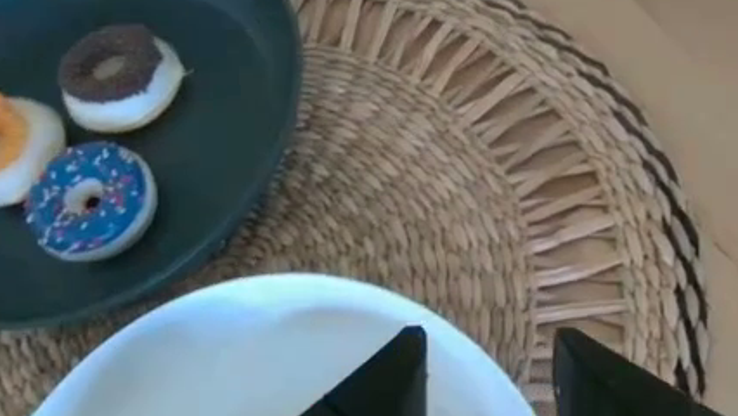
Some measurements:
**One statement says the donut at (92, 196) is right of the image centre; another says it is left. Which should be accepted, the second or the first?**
the second

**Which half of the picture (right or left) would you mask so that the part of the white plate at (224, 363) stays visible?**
right

